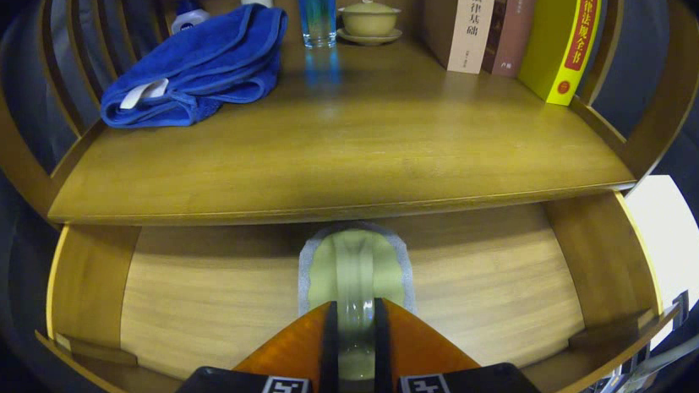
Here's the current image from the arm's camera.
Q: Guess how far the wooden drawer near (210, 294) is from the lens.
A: The wooden drawer near (210, 294) has a depth from the camera of 22.5cm.
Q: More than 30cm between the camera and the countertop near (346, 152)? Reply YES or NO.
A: NO.
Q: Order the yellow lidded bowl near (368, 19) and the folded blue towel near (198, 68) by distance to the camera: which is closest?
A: Of the yellow lidded bowl near (368, 19) and the folded blue towel near (198, 68), the one in front from the camera's view is the folded blue towel.
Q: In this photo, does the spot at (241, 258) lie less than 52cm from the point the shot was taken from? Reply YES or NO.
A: YES.
